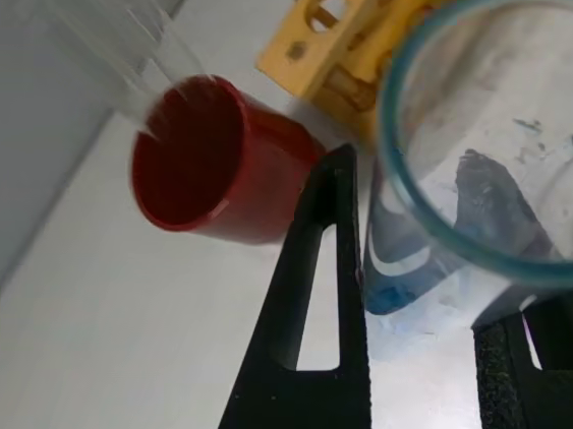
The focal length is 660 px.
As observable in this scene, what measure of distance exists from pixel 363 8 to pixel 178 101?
0.117m

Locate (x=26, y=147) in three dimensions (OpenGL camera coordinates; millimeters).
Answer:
(-191, 50, -508)

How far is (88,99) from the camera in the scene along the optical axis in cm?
51.1

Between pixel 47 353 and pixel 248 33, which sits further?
pixel 47 353

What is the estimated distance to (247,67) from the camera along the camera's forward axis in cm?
45.1

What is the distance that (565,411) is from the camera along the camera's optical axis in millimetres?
74

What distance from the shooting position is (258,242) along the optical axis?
0.386m

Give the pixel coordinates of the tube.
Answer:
(388,282)

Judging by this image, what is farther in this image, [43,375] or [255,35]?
[43,375]

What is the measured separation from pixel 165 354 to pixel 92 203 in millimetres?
143

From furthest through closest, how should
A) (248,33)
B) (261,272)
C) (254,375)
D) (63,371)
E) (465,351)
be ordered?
(63,371) > (248,33) > (261,272) > (465,351) > (254,375)

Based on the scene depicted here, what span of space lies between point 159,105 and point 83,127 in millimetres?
189

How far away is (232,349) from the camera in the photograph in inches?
16.46

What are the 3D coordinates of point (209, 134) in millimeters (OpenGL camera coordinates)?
(-42, 45, -376)

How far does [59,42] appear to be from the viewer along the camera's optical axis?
0.469m

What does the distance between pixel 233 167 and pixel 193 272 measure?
0.307 feet

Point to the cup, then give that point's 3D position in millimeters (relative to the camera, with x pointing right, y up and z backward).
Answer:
[206, 170], at (-45, 26, -385)

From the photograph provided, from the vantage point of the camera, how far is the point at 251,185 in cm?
32.9

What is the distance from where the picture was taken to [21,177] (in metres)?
0.522
